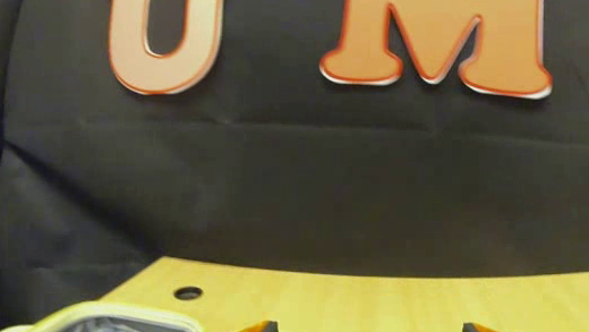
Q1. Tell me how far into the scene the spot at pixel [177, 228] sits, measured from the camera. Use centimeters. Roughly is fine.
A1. 74 centimeters

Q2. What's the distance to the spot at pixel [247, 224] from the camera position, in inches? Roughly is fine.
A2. 27 inches

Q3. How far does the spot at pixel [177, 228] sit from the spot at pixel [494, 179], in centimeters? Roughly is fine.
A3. 64 centimeters

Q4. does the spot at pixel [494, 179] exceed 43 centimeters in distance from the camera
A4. Yes

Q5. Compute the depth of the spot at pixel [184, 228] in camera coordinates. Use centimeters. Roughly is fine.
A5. 73 centimeters

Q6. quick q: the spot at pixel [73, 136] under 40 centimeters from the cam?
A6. No

